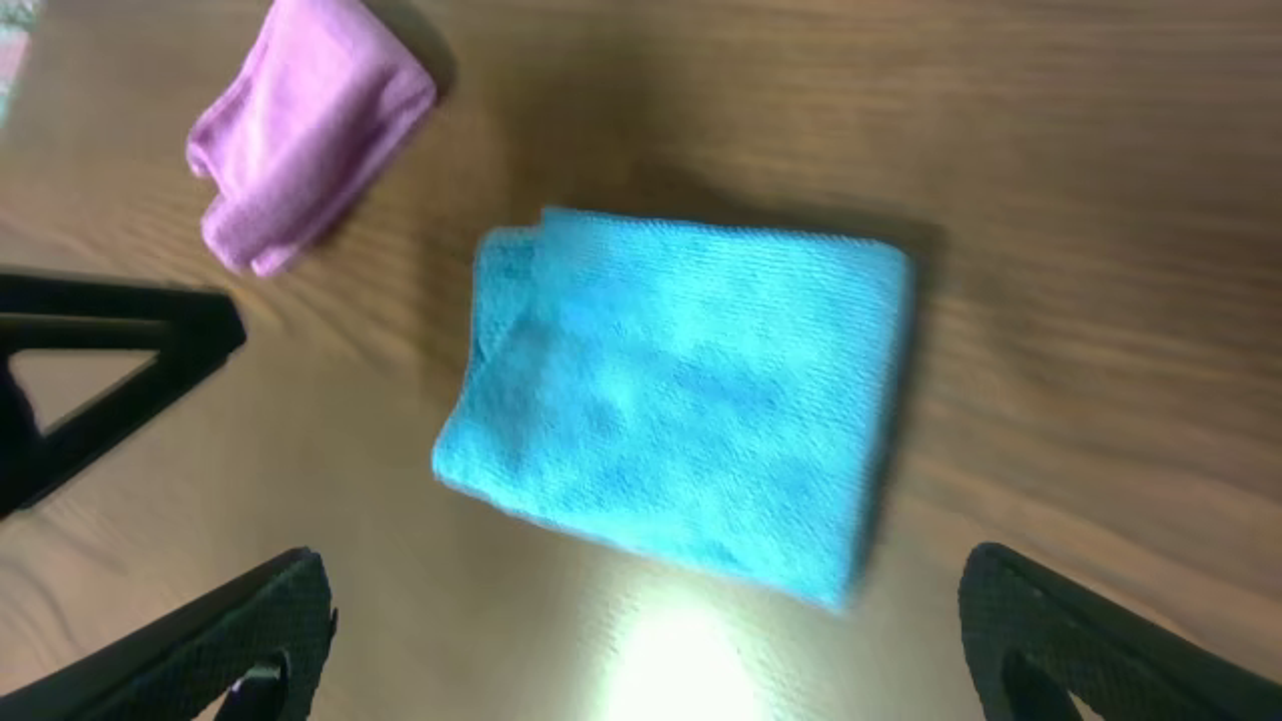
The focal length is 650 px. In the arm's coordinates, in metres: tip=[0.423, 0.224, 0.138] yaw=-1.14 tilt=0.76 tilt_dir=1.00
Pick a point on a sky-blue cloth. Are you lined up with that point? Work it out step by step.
Sky-blue cloth: pixel (670, 421)
Spot straight below the gripper: (810, 540)
Gap right in the image: about -0.041 m
Gap up in the image: about 0.036 m
Image right, in the arm's axes = (cos(yaw), sin(yaw)) = (cos(-1.14), sin(-1.14)) = (0.418, -0.909)
Image up, in the arm's axes = (-sin(yaw), cos(yaw)) = (0.909, 0.418)
Move = gap right * image right + gap up * image up = -0.041 * (0.418, -0.909) + 0.036 * (0.909, 0.418) = (0.016, 0.052) m
Target = tip + move = (0.423, 0.224) + (0.016, 0.052) = (0.439, 0.276) m
Length of the move = sqrt(0.016^2 + 0.052^2) = 0.054 m
Lined up (within 0.02 m)? 0.054 >= 0.02, so no
